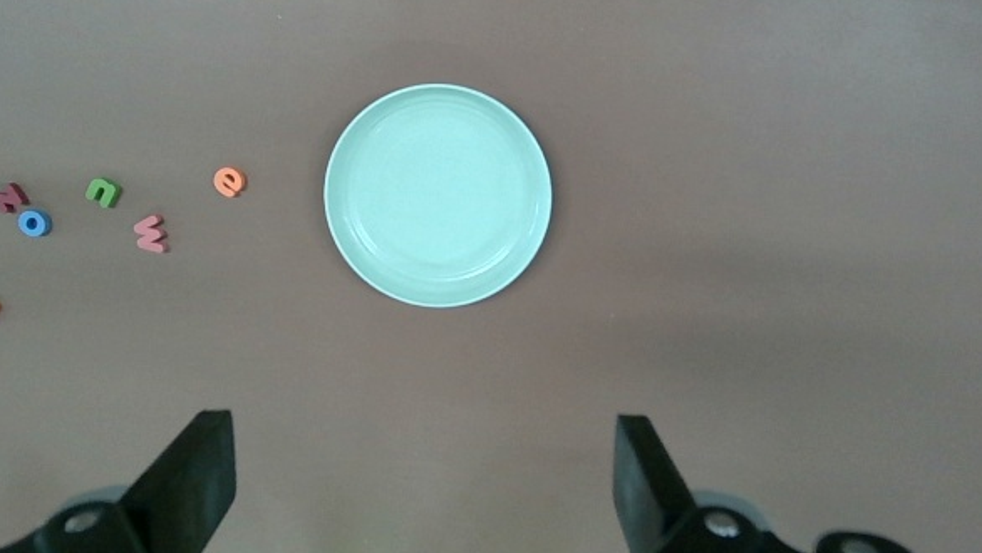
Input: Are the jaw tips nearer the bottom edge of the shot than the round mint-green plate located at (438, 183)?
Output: Yes.
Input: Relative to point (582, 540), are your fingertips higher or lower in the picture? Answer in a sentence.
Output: In the picture, the fingertips appear higher than point (582, 540).
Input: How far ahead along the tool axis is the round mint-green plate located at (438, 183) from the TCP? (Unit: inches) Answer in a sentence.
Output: Moving straight along its axis, the tool tip reaches the level of the round mint-green plate located at (438, 183) after 16.8 in.
